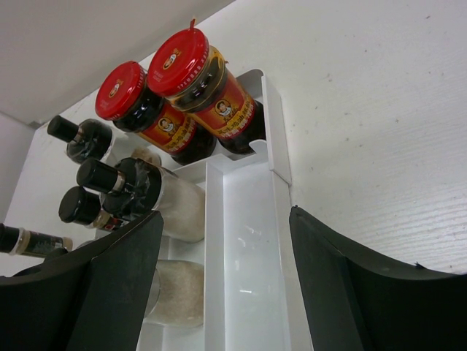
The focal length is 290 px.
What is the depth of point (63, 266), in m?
0.08
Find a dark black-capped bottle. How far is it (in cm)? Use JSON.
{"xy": [17, 240], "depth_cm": 40.8}
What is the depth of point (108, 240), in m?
0.10
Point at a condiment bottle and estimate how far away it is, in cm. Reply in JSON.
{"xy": [188, 73], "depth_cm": 22.8}
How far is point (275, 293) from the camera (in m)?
0.26
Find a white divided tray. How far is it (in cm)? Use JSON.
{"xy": [253, 303], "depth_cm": 26.6}
